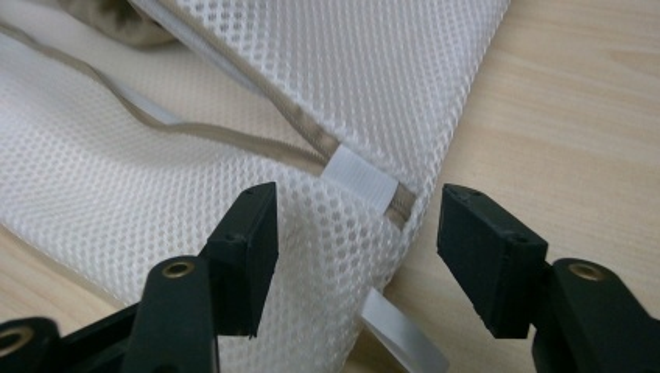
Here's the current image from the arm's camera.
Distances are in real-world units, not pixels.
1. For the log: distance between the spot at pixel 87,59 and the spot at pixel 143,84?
4.4 cm
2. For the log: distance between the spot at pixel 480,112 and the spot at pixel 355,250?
10.5 cm
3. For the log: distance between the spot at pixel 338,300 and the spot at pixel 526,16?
19.2 cm
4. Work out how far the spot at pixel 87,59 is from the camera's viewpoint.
19.1 cm
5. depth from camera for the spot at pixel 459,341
11.6 cm
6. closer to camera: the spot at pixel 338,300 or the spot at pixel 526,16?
the spot at pixel 338,300
